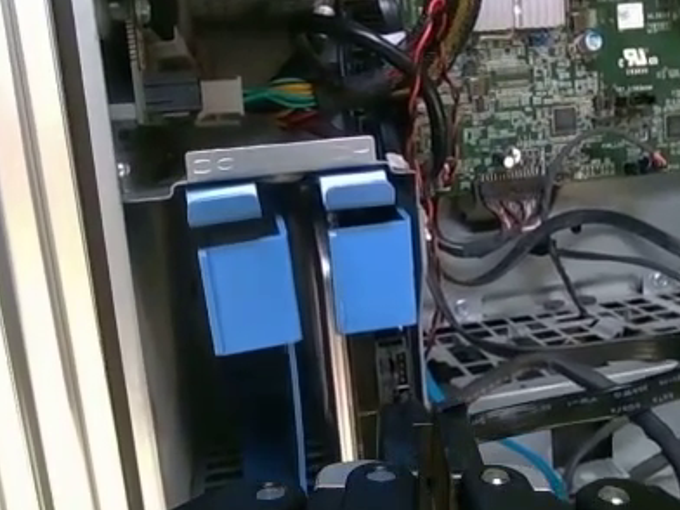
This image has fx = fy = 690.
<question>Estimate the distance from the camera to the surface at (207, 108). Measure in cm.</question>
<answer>Approximately 20.1 centimetres.</answer>
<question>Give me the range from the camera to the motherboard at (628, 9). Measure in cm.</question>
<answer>Depth: 30.4 centimetres.</answer>
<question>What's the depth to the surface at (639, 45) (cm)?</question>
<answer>Depth: 30.9 centimetres.</answer>
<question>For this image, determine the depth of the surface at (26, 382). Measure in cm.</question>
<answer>Maybe 31.4 centimetres.</answer>
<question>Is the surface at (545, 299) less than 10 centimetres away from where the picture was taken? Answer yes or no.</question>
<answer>no</answer>
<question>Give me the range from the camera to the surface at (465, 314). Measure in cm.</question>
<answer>The depth is 32.4 centimetres.</answer>
